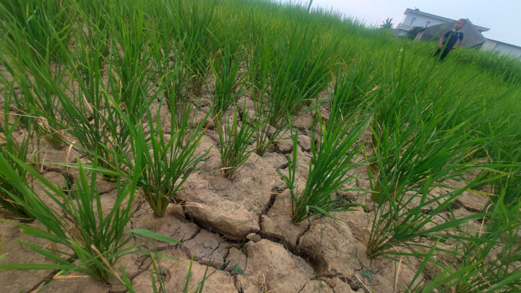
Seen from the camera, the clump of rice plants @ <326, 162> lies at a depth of 29.3 in.
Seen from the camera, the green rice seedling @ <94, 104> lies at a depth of 29.5 in.
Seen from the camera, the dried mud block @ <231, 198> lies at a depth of 31.0 in.
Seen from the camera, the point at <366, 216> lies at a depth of 31.6 in.
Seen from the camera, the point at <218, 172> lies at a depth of 31.7 in.
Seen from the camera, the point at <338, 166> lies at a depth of 29.6 in.
